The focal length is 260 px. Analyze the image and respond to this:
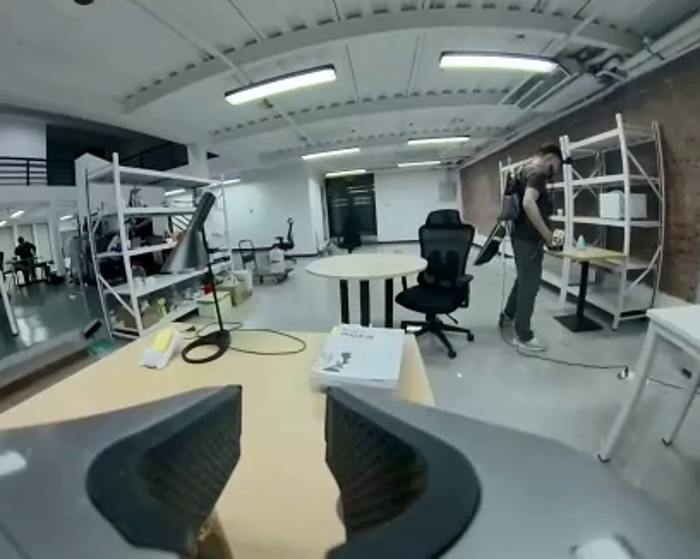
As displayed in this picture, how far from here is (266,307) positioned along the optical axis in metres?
3.313

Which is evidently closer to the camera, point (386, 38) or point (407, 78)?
point (386, 38)

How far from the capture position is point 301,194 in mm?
4882

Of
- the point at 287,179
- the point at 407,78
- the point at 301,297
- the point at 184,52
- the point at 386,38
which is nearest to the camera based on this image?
the point at 184,52

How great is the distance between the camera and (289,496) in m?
0.325

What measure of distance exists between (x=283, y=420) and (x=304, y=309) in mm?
2779

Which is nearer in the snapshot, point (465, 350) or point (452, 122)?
point (465, 350)

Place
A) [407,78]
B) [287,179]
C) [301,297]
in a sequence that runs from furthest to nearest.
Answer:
[287,179]
[301,297]
[407,78]

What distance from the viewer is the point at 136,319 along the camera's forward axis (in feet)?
6.228

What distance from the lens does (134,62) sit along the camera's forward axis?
53.22 inches

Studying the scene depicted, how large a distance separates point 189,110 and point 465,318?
4161mm

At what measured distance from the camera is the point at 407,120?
416.0 cm

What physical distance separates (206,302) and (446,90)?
14.157ft

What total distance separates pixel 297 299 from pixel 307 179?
252.9 cm

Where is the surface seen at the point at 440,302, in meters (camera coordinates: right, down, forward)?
(0.691, 0.178, 2.013)

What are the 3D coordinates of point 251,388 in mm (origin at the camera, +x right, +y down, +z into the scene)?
(-231, 272, 578)

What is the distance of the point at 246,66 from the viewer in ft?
5.768

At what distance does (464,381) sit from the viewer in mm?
1736

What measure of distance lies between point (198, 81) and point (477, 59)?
2561mm

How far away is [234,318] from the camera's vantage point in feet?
9.730

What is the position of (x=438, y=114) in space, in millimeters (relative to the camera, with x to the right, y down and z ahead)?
(1579, -2686, 3896)

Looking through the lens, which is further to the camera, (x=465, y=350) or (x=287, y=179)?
(x=287, y=179)

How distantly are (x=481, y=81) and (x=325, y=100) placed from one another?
2.117 metres
